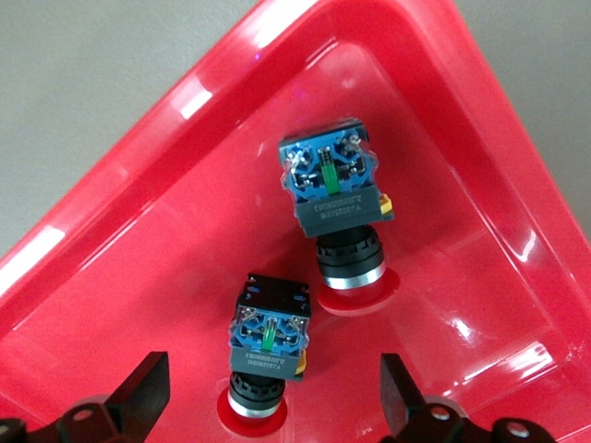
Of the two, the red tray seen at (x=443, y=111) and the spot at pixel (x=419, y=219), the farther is the spot at pixel (x=419, y=219).
